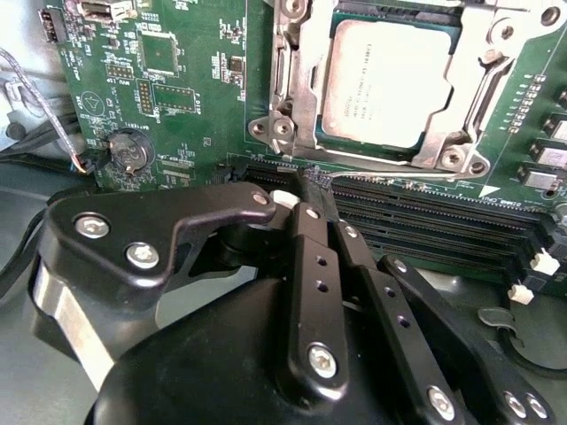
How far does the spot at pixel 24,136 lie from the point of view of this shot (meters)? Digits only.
0.215

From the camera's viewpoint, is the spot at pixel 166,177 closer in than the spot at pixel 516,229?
No

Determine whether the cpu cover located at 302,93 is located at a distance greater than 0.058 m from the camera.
Yes

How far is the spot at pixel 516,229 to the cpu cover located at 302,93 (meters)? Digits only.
0.112

